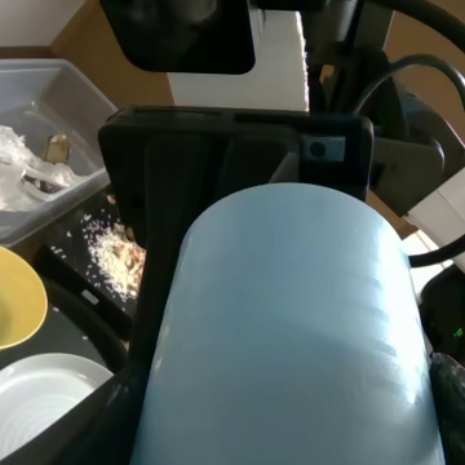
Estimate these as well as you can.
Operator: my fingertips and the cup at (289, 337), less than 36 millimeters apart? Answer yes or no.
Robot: Yes.
